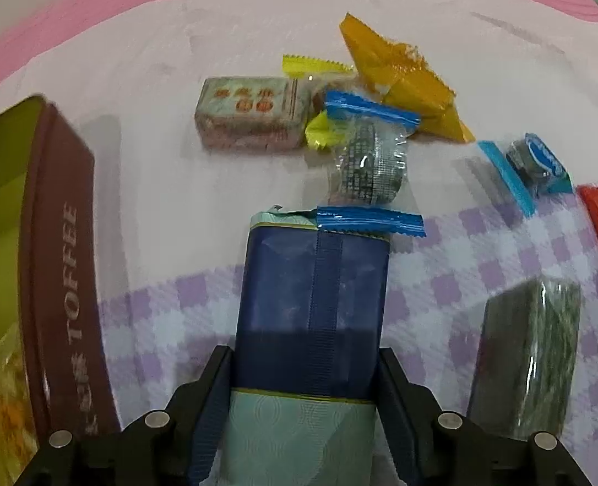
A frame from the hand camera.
What's the camera's distance to pixel x=235, y=169? Report lengths in inches.
Approximately 6.0in.
Report the depth value at pixel x=374, y=55. Report lengths in inches.
Approximately 5.3in.
how far is it pixel x=466, y=138 to pixel x=374, y=55
Report lengths in inches.
Approximately 2.6in.
For the log: distance between pixel x=267, y=386 and pixel x=235, y=169? Report lengths in inches.
Approximately 3.8in.
Which would the camera see as farther away: pixel x=104, y=209 or pixel x=265, y=277?
Pixel x=104, y=209.
For this image, is the camera closer to pixel x=267, y=386 or not, when compared with pixel x=184, y=358? (Y/N)
Y.
is pixel x=466, y=138 closer than 10in to the camera
(Y/N)
Y.
Please compute the straight-line distance between pixel x=184, y=358 and pixel x=265, y=277. Report lengths in inches.
Approximately 1.9in.
